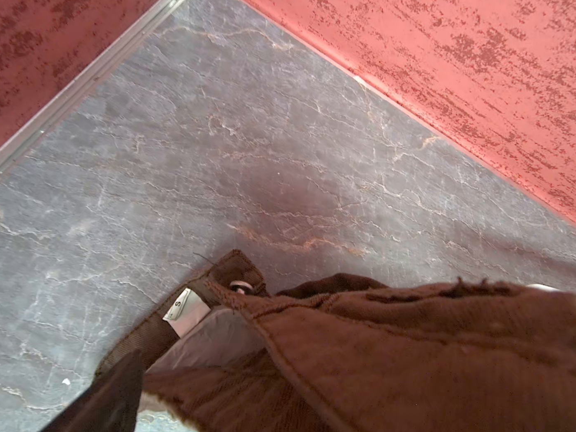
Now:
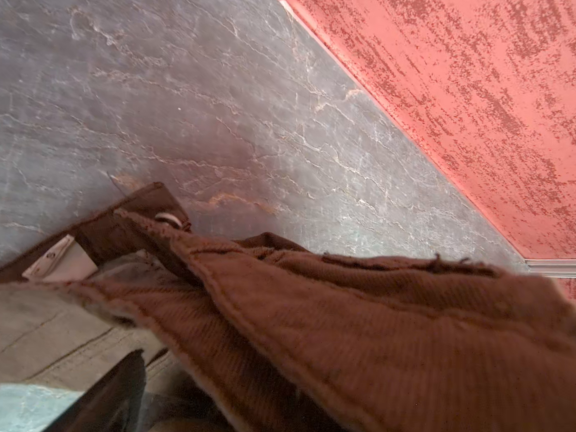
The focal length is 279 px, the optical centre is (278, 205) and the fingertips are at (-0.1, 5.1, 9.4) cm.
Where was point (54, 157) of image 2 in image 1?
[198, 215]
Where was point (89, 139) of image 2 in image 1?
[219, 202]
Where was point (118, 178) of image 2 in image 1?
[238, 228]
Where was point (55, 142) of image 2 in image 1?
[199, 205]
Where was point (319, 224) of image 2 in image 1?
[406, 265]
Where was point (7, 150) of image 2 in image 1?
[173, 213]
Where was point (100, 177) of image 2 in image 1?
[226, 228]
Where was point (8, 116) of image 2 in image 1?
[174, 190]
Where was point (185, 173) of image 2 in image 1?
[284, 222]
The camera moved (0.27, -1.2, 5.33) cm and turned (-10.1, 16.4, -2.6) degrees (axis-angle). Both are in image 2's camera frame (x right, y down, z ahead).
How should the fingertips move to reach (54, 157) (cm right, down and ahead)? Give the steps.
Same point in image 1: (198, 215)
Lens distortion: small
Corrected for the turn = (198, 215) rotated by (10.1, -16.4, 2.6) degrees = (100, 157)
Shift in x = 100 - 54 = 46 px
Pixels from centre = 100 - 278 = -178 px
Depth = (focal length × move right - pixels from centre × move ahead) / shift = (279 × 0.27 - (-178) × 5.33) / 46 = (75.33 - (-948.74)) / 46 = 1024.07 / 46 = 22.3 cm
Right of the camera ≈ -17.9 cm
Down from the camera ≈ -3.6 cm
Offset = (right, down, depth) - fingertips = (-17.9, -3.6, 22.3) - (-0.1, 5.1, 9.4) = (-17.8, -8.7, 12.9) cm
Is that point where the fingertips would close? no
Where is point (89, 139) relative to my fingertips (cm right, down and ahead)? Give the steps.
Same point in image 1: (219, 202)
Lens distortion: small
Corrected for the turn = (219, 202) rotated by (10.1, -16.4, 2.6) degrees = (127, 144)
Shift in x = 127 - 89 = 38 px
Pixels from centre = 127 - 278 = -151 px
Depth = (focal length × move right - pixels from centre × move ahead) / shift = (279 × 0.27 - (-151) × 5.33) / 38 = (75.33 - (-804.83)) / 38 = 880.16 / 38 = 23.2 cm
Right of the camera ≈ -15.7 cm
Down from the camera ≈ -5.1 cm
Offset = (right, down, depth) - fingertips = (-15.7, -5.1, 23.2) - (-0.1, 5.1, 9.4) = (-15.6, -10.2, 13.8) cm
Is that point where the fingertips would close? no
